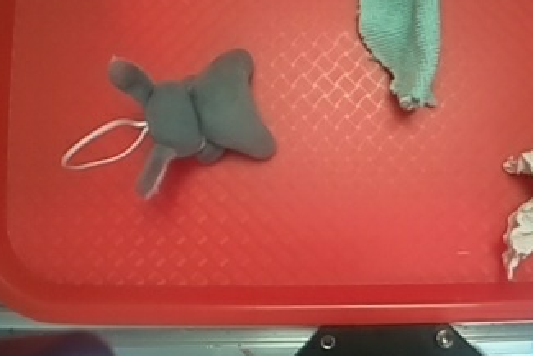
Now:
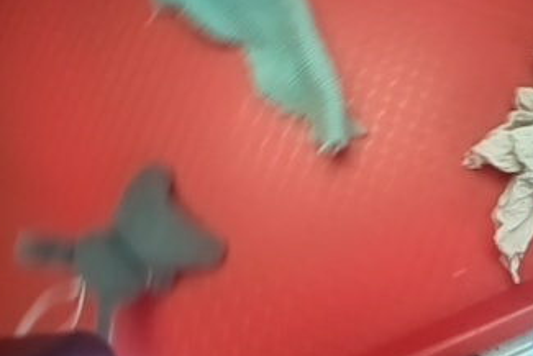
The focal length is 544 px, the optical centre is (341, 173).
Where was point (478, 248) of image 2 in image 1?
[485, 239]
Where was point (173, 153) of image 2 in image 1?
[260, 49]
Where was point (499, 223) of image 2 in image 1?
[515, 224]
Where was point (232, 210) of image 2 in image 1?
[292, 120]
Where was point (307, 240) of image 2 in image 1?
[347, 172]
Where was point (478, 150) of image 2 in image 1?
[525, 157]
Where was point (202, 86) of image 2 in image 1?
[310, 3]
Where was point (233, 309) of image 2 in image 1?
[259, 204]
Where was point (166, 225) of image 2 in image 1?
[237, 107]
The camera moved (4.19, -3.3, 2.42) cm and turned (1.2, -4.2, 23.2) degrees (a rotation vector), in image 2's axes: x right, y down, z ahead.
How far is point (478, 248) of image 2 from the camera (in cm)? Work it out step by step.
Match in image 1: (485, 239)
Lens distortion: small
With the camera's turn undone = (485, 239) rotated by (-1.2, 4.2, -23.2) degrees = (545, 180)
Parallax in y = 180 - 248 = -68 px
Pixels from centre = 180 - 173 = 7 px
Depth = (focal length * move down - pixels from centre * move ahead) / parallax = (544 * (-3.3) - 7 * 2.42) / (-68) = (-1795.2 - 16.94) / (-68) = -1812.14 / (-68) = 26.6 cm
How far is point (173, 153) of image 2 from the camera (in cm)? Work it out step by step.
Match in image 1: (260, 49)
Lens distortion: small
With the camera's turn undone = (260, 49) rotated by (-1.2, 4.2, -23.2) degrees = (260, 95)
Parallax in x = 260 - 173 = 87 px
Pixels from centre = 260 - 341 = -81 px
Depth = (focal length * move right - pixels from centre * move ahead) / parallax = (544 * 4.19 - (-81) * 2.42) / 87 = (2279.36 - (-196.02)) / 87 = 2475.38 / 87 = 28.5 cm
